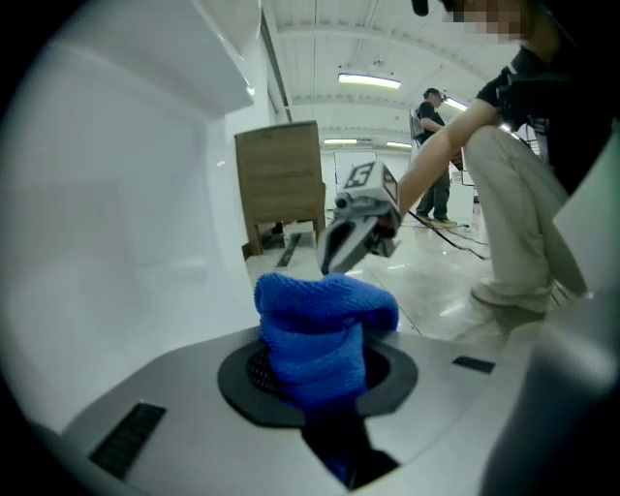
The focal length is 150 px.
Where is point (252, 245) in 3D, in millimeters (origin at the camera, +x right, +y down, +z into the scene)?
(-360, -9, 855)

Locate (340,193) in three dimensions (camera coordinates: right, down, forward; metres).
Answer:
(0.047, -0.087, 0.225)

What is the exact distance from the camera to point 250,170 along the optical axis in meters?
0.706

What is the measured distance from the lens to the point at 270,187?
29.19 inches

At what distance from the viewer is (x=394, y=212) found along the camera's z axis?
0.647 ft

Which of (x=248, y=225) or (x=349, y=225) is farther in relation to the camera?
(x=248, y=225)

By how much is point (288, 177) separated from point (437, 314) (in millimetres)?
818

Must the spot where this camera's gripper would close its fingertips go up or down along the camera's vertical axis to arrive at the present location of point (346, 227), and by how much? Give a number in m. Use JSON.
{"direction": "up", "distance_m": 0.084}

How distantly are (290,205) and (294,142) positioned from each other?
1.103 feet

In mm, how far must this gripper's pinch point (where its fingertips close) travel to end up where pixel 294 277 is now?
464

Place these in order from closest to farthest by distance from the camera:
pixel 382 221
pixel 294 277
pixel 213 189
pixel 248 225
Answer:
pixel 213 189, pixel 382 221, pixel 294 277, pixel 248 225

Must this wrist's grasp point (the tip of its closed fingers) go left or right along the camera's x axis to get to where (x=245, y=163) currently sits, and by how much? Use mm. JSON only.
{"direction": "left", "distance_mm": 366}

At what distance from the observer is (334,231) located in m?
0.223

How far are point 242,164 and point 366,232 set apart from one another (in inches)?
31.78

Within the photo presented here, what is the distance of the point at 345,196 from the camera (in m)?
0.220

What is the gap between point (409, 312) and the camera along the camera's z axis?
303 mm

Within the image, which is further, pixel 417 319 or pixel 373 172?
pixel 417 319

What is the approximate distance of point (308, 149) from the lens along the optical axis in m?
0.673

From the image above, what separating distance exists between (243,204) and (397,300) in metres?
0.842

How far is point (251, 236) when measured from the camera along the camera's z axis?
32.87 inches

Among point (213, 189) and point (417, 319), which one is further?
point (417, 319)

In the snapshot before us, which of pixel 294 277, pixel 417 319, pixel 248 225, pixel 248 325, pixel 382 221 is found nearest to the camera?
pixel 248 325

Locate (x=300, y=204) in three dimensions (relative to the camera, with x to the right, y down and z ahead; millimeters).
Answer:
(-58, -230, 775)

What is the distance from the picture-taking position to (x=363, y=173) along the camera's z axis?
20.3cm

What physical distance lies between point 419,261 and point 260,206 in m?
0.843

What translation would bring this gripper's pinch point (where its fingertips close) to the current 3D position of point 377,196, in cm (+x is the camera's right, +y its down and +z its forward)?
(8.4, -12.5, 7.8)

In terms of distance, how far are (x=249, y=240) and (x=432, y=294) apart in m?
0.900
